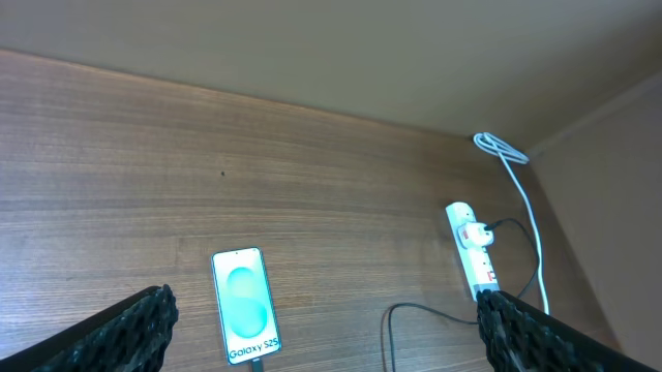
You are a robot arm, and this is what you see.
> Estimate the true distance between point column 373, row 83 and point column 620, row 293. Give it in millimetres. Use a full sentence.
distance from point column 373, row 83 to point column 620, row 293 is roughly 751 millimeters
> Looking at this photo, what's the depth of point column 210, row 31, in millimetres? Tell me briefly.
Point column 210, row 31 is at a depth of 497 millimeters.
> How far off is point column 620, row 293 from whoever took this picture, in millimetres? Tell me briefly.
Point column 620, row 293 is at a depth of 770 millimeters.
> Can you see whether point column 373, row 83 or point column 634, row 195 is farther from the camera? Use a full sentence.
Between point column 634, row 195 and point column 373, row 83, the one that lies farther from the camera is point column 634, row 195.
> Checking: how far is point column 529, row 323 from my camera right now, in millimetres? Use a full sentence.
By my estimate, point column 529, row 323 is 78 millimeters from the camera.
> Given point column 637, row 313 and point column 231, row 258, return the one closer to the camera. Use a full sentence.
Comparing point column 637, row 313 with point column 231, row 258, the nearer to the camera is point column 231, row 258.
